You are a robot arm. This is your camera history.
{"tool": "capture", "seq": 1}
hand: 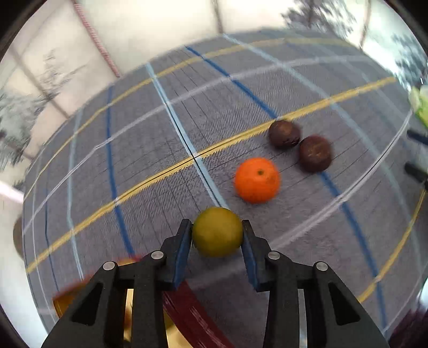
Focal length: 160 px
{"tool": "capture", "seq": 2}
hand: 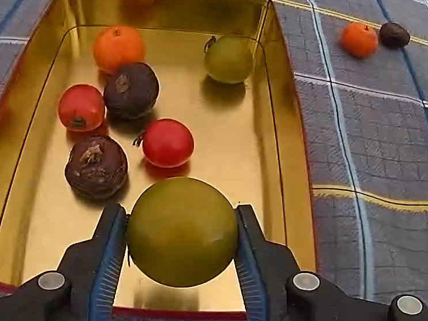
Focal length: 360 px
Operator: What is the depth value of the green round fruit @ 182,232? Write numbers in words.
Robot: Four inches
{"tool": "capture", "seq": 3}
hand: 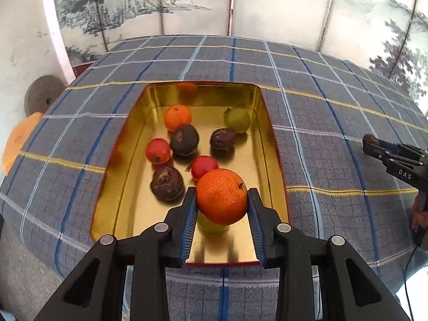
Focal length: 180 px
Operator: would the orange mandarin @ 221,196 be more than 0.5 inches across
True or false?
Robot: True
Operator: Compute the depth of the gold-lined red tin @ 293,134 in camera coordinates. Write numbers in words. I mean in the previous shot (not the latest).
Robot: Eight inches
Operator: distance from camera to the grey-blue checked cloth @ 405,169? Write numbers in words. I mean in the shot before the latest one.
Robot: Nine inches
